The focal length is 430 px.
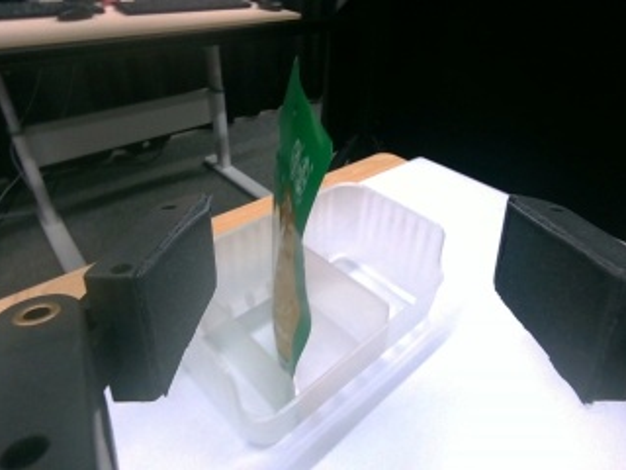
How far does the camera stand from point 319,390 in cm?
30.7

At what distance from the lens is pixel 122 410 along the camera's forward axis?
1.084 ft

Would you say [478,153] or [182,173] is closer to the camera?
[478,153]

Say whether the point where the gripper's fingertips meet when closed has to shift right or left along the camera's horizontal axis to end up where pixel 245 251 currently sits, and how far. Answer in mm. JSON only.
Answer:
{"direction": "left", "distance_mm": 75}

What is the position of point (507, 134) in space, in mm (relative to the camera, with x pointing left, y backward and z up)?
(-530, -1129, 274)

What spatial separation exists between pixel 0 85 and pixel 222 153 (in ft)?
2.666

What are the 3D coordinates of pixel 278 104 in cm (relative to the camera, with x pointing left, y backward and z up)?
(20.6, -260.4, 79.5)

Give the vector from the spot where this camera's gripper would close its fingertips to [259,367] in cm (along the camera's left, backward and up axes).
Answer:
(5.5, -21.1, -9.7)

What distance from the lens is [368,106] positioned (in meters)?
1.521

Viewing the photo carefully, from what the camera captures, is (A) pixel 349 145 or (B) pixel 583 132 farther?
(A) pixel 349 145

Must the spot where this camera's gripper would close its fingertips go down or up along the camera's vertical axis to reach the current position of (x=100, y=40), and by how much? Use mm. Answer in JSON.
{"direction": "up", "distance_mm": 440}

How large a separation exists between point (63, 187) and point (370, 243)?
5.914ft

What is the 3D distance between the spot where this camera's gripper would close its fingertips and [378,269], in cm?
35.0

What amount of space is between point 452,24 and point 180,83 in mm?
1360

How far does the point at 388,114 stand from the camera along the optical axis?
1.544 meters

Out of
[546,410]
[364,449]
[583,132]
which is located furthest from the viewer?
[583,132]

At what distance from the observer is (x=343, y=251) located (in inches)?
18.96

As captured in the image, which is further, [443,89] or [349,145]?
[349,145]

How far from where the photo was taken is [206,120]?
1846 millimetres

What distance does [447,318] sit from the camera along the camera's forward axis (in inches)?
16.44

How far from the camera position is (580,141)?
961 millimetres

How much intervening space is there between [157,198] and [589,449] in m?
1.737

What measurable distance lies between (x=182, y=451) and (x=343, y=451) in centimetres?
11.5

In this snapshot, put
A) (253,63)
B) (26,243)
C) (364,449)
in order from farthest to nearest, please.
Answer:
(253,63)
(26,243)
(364,449)

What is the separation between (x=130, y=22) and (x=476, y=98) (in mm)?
952

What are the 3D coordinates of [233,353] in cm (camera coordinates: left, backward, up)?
(6.5, -35.2, -9.7)

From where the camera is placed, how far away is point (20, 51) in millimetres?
883
